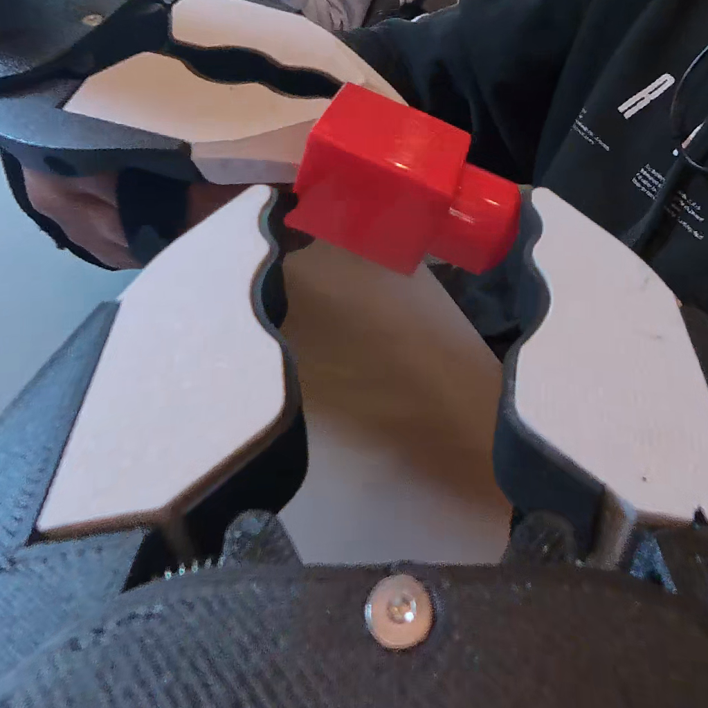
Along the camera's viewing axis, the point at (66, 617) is 6.2 centimeters out.
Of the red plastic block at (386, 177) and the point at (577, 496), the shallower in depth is the point at (577, 496).
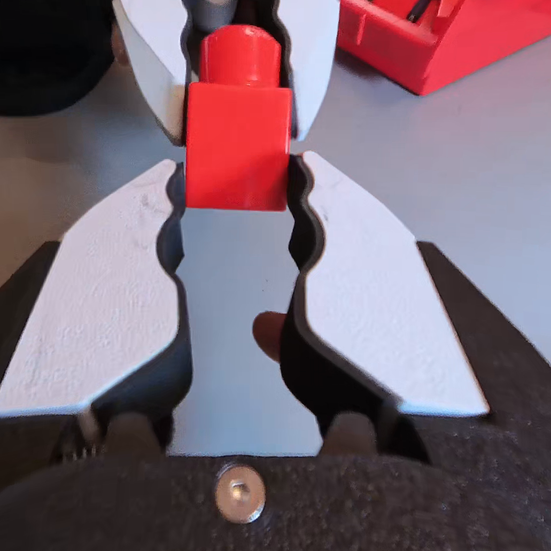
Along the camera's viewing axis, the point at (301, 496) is 5.6 centimeters out.
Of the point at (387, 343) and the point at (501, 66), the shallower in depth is the point at (387, 343).
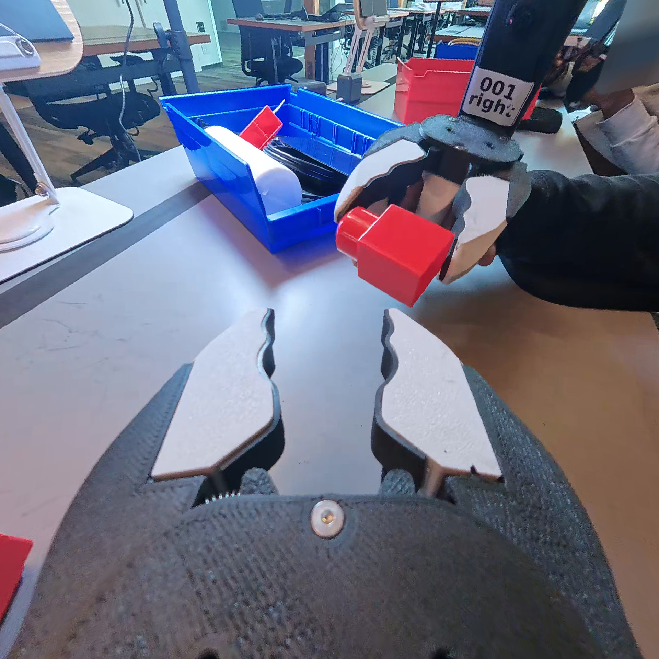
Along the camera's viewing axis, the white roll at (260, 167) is 31.2 centimeters out.
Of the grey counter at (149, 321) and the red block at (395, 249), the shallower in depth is the red block.
